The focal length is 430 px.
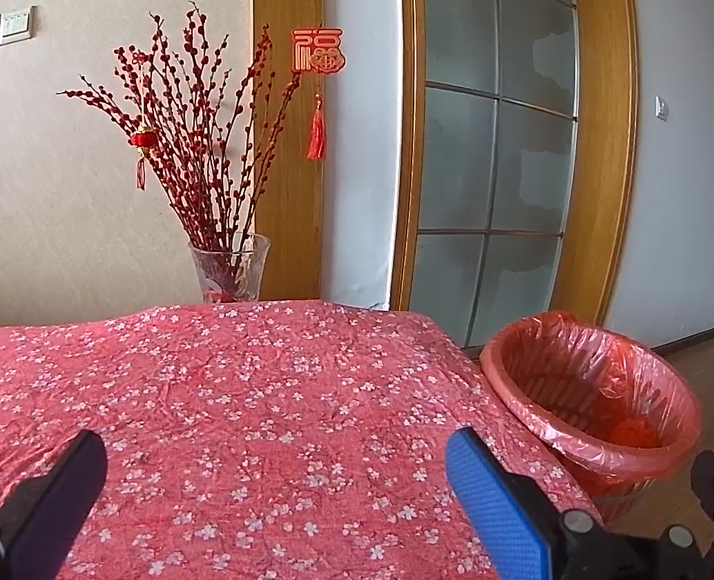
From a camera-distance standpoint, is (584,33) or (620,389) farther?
(584,33)

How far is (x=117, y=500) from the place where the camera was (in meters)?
0.227

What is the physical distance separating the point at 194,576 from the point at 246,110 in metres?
0.904

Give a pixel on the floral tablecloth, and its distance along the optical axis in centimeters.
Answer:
[211,420], 32.3 centimeters

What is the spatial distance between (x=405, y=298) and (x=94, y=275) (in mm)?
825

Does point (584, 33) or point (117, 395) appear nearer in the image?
point (117, 395)

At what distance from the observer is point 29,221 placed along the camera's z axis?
0.777 metres

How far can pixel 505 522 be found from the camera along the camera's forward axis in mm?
79

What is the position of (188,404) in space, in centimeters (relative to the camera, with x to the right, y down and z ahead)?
(-14.5, 10.0, 33.8)

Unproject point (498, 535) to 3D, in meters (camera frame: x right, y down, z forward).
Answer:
(0.034, 0.053, 0.081)

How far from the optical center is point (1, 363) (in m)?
0.340

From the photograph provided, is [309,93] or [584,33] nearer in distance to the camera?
[309,93]

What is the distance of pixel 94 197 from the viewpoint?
2.699 ft

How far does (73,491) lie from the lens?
69mm

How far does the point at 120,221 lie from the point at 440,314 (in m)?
1.221

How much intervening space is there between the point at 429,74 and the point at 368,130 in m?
0.512

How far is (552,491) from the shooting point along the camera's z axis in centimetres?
27.6

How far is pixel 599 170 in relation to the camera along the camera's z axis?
1474 millimetres
